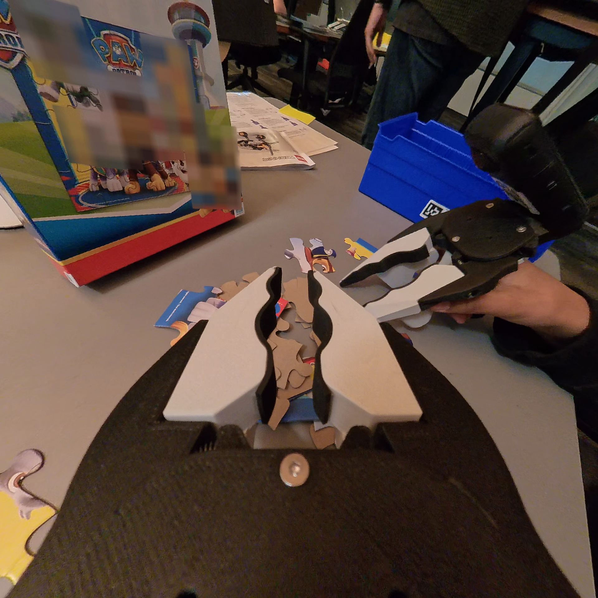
3D dist the person at <420, 64> to point <236, 330> - 1237 millimeters
camera depth of the person at <420, 64> - 883 millimeters
the blue bin at <420, 168> distance from lens - 369 millimeters
